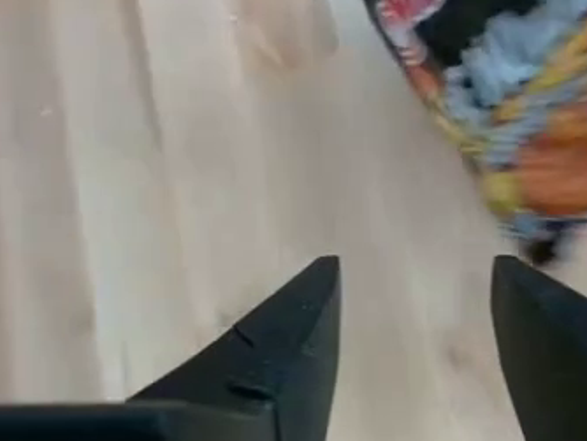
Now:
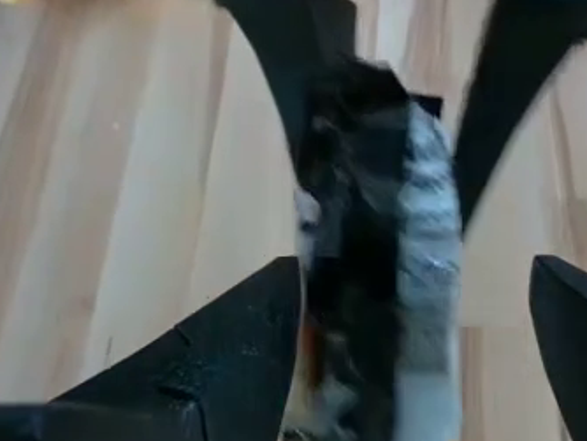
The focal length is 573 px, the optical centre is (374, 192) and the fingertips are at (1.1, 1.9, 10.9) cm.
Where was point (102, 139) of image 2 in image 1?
[37, 130]
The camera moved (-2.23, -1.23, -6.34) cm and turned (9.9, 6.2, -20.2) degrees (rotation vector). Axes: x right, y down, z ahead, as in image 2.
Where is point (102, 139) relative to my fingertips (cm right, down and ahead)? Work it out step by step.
Same point in image 1: (37, 130)
Lens distortion: small
Corrected for the turn = (37, 130) rotated by (-9.9, -6.2, 20.2) degrees = (-15, 97)
Shift in x = -15 - 102 = -117 px
Pixels from centre = -15 - 374 = -389 px
Depth = (focal length * move right - pixels from centre * move ahead) / shift = (573 * (-2.23) - (-389) * (-6.34)) / (-117) = (-1277.79 - 2466.26) / (-117) = -3744.05 / (-117) = 32.0 cm
Right of the camera = (x - centre x) * depth / focal length = (102 - 374) * 32.0 / 573 = -15.2 cm
Down from the camera = (y - centre y) * depth / focal length = (139 - 192) * 32.0 / 573 = -3.0 cm
Offset = (right, down, depth) - fingertips = (-15.2, -3.0, 32.0) - (1.1, 1.9, 10.9) = (-16.3, -4.9, 21.1) cm
Is that point where the fingertips would close? no
